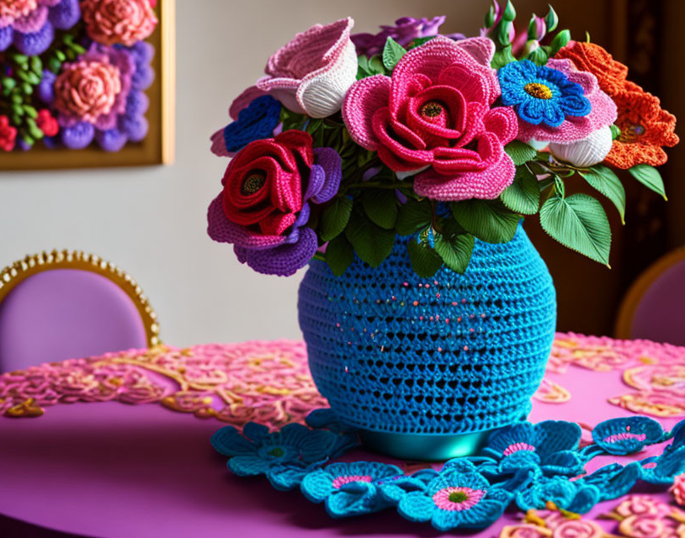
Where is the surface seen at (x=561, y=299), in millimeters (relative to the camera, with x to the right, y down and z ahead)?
(807, 113, 2811)

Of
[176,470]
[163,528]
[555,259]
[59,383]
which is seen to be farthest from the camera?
[555,259]

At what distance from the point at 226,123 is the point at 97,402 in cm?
159

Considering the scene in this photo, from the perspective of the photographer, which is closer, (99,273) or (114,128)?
(99,273)

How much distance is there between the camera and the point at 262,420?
0.96 meters

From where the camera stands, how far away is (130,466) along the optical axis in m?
0.82

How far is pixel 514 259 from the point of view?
802 millimetres

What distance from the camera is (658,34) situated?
8.56ft

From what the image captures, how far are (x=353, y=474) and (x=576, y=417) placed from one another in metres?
0.36

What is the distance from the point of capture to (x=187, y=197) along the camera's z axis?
246 centimetres

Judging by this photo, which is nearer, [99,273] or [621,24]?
[99,273]

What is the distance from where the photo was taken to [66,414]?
994mm

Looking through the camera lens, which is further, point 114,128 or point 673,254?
point 114,128

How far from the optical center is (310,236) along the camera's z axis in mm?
726

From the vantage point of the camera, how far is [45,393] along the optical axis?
1.06 meters

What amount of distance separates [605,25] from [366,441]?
2.35m

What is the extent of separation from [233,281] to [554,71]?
1902 millimetres

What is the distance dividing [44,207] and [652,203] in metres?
1.97

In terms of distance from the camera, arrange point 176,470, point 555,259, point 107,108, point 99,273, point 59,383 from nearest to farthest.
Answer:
point 176,470 < point 59,383 < point 99,273 < point 107,108 < point 555,259

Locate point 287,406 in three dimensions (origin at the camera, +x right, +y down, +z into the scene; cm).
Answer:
(-7, 18, 102)

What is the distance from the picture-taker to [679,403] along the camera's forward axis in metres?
1.03

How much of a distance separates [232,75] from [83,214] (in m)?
0.65

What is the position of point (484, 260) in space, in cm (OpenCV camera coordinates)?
(14, -1, 78)
